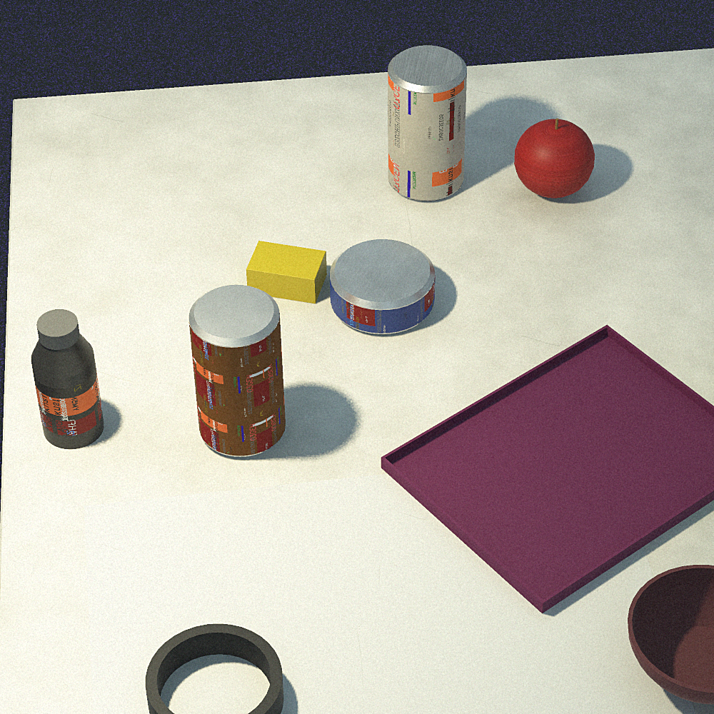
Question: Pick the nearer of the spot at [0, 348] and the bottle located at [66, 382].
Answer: The bottle located at [66, 382]

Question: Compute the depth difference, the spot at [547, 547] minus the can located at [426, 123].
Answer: -0.23 meters

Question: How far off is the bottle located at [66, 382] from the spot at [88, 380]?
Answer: 0.02 meters

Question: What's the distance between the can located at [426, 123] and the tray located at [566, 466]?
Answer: 0.34 meters

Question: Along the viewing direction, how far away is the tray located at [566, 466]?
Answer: 1.49 meters

